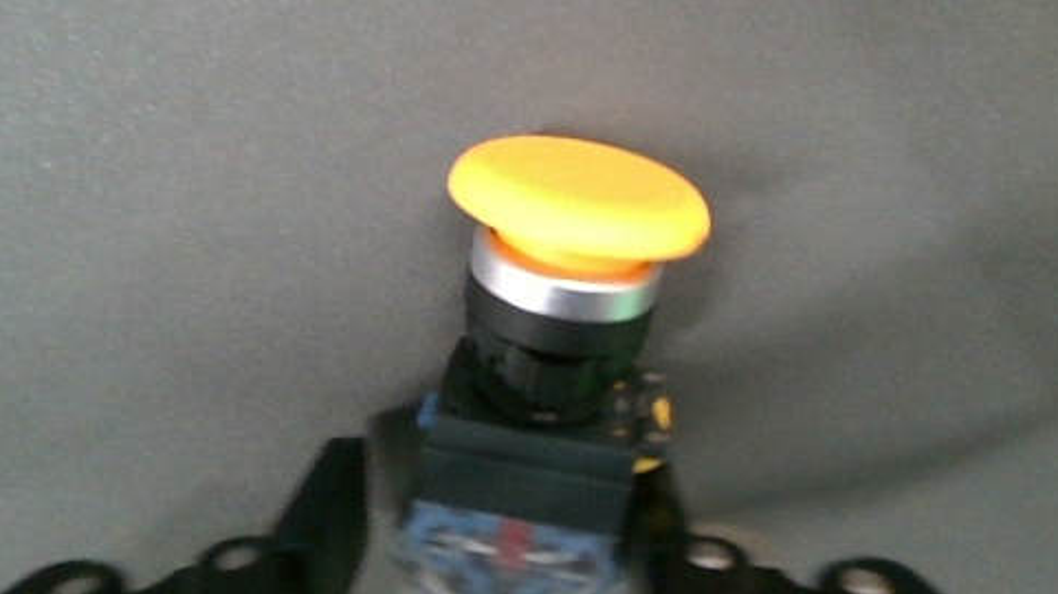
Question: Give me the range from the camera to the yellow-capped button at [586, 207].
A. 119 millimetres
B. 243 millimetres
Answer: A

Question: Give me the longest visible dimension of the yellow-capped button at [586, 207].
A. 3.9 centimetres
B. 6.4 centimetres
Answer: A

